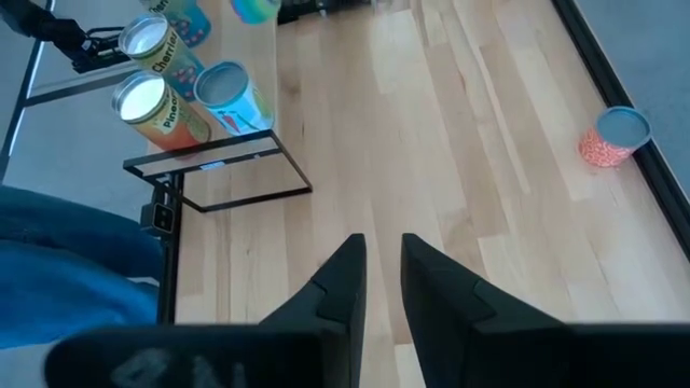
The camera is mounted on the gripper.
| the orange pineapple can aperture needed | 5.9 centimetres |
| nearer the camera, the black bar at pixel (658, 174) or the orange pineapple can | the orange pineapple can |
